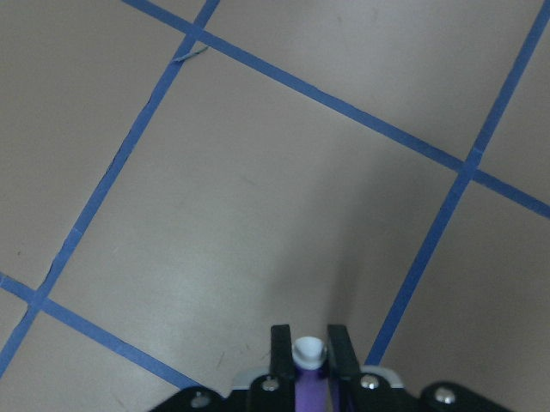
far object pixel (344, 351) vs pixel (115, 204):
pixel (115, 204)
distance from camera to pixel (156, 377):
29 cm
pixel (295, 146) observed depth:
31 cm
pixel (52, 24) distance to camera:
32 cm
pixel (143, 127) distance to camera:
31 cm
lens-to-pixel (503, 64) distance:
31 cm
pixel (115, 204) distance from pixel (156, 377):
13 cm
